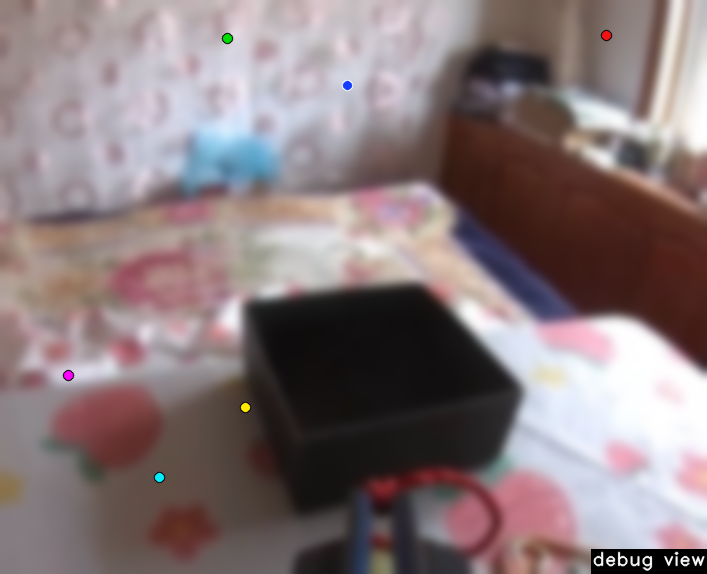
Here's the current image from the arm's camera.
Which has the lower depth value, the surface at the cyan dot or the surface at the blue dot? surface at the cyan dot
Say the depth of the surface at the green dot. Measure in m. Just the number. 1.82
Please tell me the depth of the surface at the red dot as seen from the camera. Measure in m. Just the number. 1.81
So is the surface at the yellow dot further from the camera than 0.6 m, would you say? no
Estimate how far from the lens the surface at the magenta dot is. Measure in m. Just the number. 0.66
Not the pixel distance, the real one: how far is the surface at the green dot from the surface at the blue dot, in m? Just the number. 0.54
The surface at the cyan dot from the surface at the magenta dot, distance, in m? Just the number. 0.52
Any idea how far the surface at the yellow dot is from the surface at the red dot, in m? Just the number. 2.22
